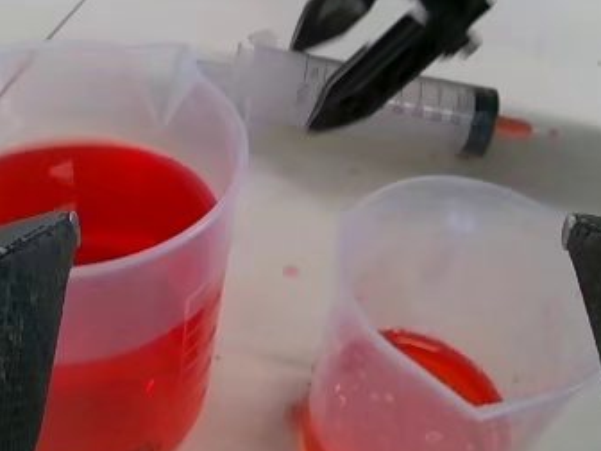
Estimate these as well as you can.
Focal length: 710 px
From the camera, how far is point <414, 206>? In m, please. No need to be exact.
around 0.21m
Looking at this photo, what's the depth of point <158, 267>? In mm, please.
around 156mm
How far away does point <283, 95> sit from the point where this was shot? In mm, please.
around 324mm
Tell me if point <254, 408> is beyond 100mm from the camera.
yes
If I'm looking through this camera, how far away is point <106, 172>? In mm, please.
around 221mm
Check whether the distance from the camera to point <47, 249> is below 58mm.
no
